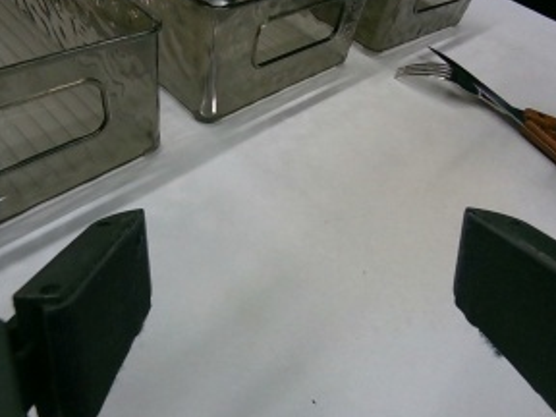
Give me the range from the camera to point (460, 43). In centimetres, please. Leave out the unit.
40.9

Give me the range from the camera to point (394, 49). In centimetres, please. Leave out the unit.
37.1

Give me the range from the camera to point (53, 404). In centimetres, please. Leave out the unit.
6.7

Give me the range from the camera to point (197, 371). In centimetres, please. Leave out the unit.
17.1

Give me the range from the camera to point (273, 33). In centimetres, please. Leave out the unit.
31.5

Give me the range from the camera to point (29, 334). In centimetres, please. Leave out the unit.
6.4

